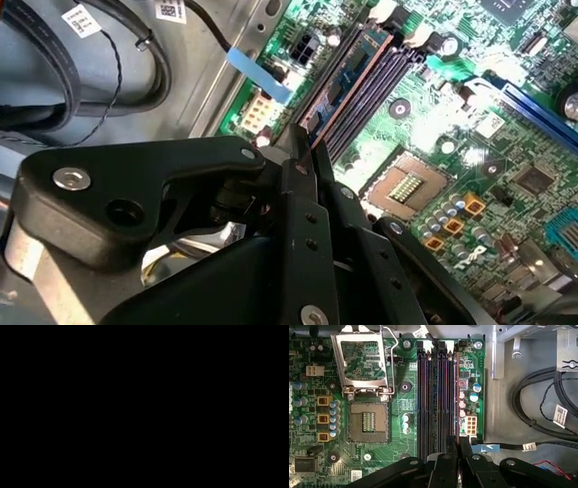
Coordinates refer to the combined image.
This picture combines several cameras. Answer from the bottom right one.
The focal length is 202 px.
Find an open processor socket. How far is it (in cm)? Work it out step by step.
Pixel: (369, 420)
Edges: (368, 403), (368, 442)
Size in pixels = 442 - 403 = 39 px
Real size ≈ 4.0 cm
Depth = focal length × real size / size in pixels = 202 × 4.0 / 39 = 20.7 cm
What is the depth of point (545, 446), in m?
0.22
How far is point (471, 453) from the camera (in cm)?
12.2
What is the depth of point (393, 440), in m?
0.21
